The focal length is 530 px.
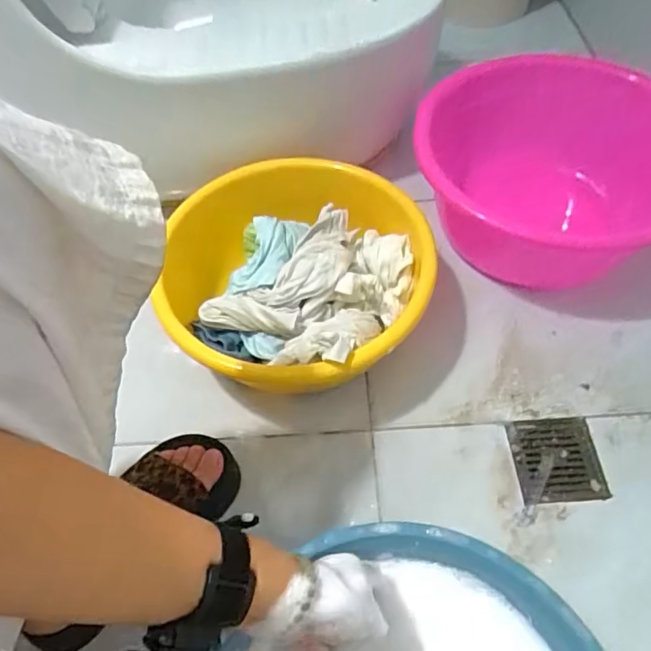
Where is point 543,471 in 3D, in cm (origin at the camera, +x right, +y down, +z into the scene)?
(25.6, 17.1, 62.1)

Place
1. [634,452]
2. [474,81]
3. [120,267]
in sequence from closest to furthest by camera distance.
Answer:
[120,267], [634,452], [474,81]

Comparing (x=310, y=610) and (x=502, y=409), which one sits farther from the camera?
(x=502, y=409)

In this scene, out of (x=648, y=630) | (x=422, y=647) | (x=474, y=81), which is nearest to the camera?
(x=422, y=647)

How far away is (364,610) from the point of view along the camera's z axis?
0.379 meters

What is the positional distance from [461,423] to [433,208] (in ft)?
1.243

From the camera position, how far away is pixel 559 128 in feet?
2.467

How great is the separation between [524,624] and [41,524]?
0.412m

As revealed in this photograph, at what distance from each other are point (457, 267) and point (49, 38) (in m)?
0.590

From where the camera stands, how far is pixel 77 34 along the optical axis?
67.0 cm

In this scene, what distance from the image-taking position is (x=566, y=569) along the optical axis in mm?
556

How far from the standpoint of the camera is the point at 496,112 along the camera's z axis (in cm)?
73.2

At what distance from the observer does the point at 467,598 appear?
480mm

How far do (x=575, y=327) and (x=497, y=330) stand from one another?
10.2 cm

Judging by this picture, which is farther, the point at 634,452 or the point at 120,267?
the point at 634,452

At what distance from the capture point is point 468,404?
0.668 m

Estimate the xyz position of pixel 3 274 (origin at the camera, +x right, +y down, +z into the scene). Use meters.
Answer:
(-0.160, -0.025, 0.262)

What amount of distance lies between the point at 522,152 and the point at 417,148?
153 millimetres

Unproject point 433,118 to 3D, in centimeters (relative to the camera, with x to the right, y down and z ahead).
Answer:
(15.1, -29.1, 74.1)

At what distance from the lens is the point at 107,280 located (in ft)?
1.115

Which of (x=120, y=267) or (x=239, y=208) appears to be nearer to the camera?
(x=120, y=267)

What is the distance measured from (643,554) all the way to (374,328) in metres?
0.369

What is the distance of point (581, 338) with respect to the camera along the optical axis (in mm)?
700
